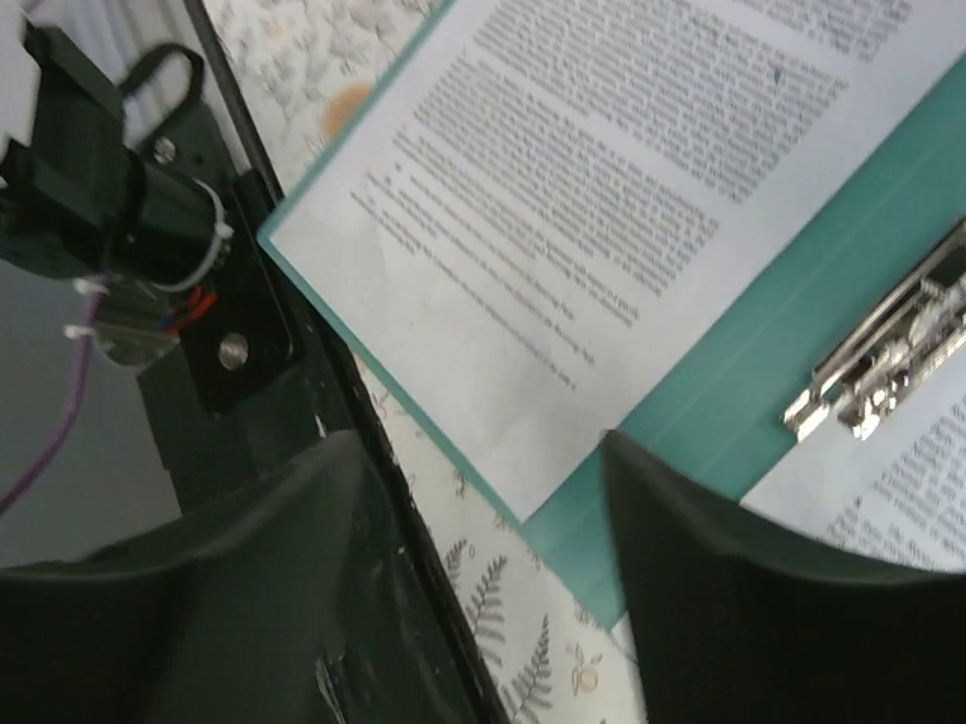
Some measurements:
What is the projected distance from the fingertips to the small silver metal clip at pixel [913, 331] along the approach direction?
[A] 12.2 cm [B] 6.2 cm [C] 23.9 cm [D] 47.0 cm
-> [B] 6.2 cm
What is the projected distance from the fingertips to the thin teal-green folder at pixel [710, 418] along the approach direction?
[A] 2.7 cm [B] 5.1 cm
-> [B] 5.1 cm
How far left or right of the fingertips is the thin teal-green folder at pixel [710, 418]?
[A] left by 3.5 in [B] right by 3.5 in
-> [B] right by 3.5 in
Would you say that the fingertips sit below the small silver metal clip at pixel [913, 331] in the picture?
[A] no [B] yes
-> [B] yes
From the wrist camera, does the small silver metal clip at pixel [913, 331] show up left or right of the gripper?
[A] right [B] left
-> [A] right
